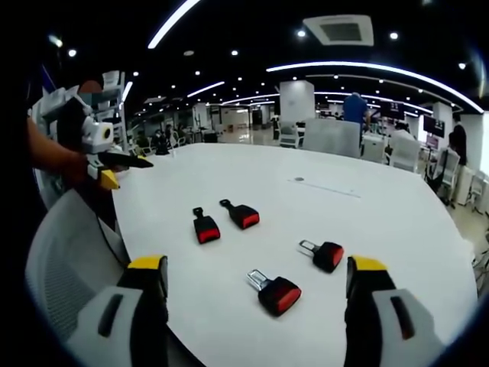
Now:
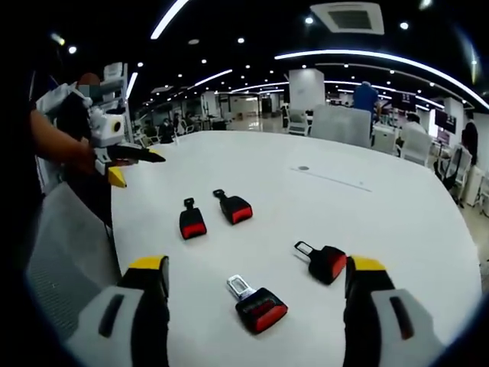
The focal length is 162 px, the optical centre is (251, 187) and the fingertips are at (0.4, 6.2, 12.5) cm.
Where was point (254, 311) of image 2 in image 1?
[274, 295]
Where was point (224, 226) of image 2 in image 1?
[234, 231]
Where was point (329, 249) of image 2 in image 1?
[328, 244]
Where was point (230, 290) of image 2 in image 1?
[249, 283]
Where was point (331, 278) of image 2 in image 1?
[332, 267]
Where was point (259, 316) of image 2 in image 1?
[279, 299]
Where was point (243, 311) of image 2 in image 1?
[264, 297]
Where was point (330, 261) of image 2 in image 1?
[330, 253]
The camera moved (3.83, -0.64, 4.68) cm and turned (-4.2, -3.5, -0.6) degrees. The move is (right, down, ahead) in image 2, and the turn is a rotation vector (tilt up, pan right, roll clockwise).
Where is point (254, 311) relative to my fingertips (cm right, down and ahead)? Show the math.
Match in image 1: (274, 295)
Lens distortion: too large to triangulate
Estimated depth ≈ 14.1 cm
Right of the camera ≈ 0.3 cm
Down from the camera ≈ 13.9 cm
Offset = (right, down, depth) − fingertips = (0.3, 13.9, 14.1) − (0.4, 6.2, 12.5) = (-0.1, 7.7, 1.6) cm
Would the fingertips close on that exact spot? no
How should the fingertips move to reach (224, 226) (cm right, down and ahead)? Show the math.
Match in image 1: (234, 231)
Lens distortion: small
Corrected for the turn = (234, 231) rotated by (4.2, 3.5, 0.6) degrees = (244, 218)
Shift in x = 244 − 224 = 20 px
Pixels from centre = 244 − 251 = -7 px
Depth = (focal length × move right − pixels from centre × move ahead) / shift = (162 × 3.83 − (-7) × 4.68) / 20 = (620.46 − (-32.76)) / 20 = 653.22 / 20 = 32.7 cm
Right of the camera ≈ -5.6 cm
Down from the camera ≈ 8.2 cm
Offset = (right, down, depth) − fingertips = (-5.6, 8.2, 32.7) − (0.4, 6.2, 12.5) = (-6.0, 2.0, 20.2) cm
Would the fingertips close on that exact spot? no
